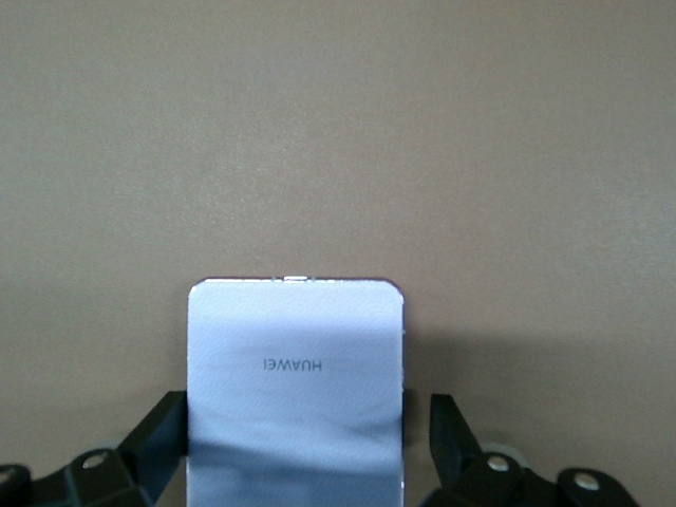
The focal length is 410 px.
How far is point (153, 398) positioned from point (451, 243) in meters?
0.128

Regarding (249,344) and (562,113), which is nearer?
(249,344)

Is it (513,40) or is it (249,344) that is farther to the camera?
(513,40)

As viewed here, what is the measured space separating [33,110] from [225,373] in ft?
0.420

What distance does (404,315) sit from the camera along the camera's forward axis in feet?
0.514

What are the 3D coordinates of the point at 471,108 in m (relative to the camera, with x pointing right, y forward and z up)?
(0.052, 0.161, 0.058)

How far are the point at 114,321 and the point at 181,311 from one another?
0.085 feet

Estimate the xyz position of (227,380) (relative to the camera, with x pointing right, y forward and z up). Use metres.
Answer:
(-0.039, 0.140, -0.043)

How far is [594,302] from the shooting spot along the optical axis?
0.517ft

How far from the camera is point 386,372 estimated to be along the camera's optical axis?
0.459 ft

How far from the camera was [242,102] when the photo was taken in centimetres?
16.0

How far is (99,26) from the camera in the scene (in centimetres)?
16.1

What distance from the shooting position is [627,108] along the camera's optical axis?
0.529 ft

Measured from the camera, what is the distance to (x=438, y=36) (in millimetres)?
162

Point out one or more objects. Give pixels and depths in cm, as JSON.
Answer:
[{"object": "phone", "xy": [297, 370], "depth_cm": 14.0}]

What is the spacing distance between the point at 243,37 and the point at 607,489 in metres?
0.185

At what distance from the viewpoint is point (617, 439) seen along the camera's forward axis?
155 millimetres
